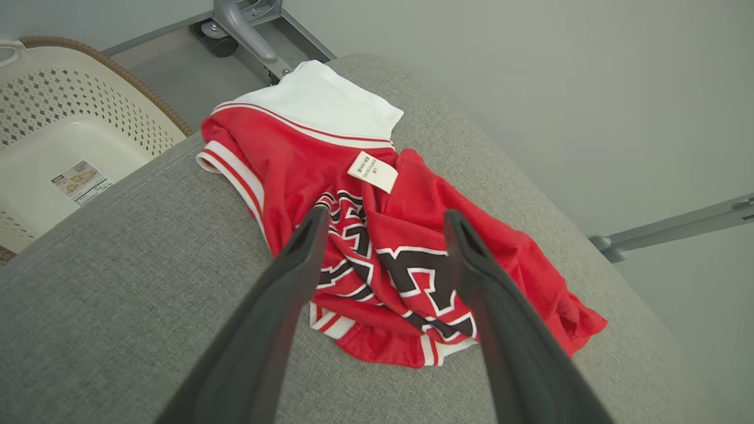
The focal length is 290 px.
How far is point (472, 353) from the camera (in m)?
0.207
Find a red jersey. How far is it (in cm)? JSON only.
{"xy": [289, 134], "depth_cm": 19.8}
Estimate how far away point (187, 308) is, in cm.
14.8
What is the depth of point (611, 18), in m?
0.343
